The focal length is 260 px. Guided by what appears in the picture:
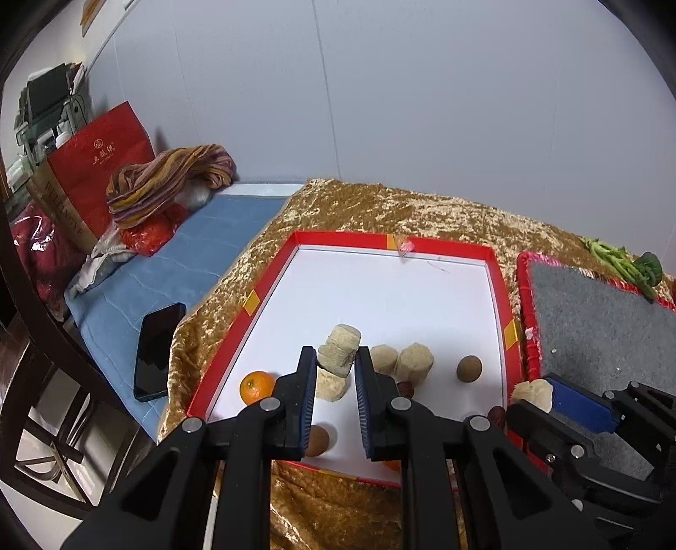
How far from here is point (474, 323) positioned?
0.235 meters

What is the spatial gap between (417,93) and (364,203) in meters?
0.209

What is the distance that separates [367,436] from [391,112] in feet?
1.446

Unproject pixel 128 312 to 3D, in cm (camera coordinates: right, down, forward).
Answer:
(-32.1, 4.1, 31.1)

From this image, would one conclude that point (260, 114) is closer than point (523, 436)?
No

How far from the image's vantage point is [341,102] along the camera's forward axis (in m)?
0.369

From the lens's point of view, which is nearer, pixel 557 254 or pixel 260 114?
pixel 557 254

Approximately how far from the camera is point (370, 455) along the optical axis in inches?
2.61

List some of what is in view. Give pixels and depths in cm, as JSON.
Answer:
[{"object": "red-rimmed white cardboard tray", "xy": [495, 272], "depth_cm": 25.6}]

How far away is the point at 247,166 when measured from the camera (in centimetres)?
54.5

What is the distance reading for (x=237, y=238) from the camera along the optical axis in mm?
406

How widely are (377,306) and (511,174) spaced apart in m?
0.326

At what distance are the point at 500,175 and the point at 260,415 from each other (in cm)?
45.8

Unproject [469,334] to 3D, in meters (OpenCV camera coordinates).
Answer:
(0.130, 0.047, 0.226)

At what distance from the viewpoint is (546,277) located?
0.250 metres

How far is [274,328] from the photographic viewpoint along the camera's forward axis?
0.263 meters

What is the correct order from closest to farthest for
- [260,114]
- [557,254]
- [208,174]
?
[557,254] < [260,114] < [208,174]

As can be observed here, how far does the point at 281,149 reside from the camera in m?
0.482
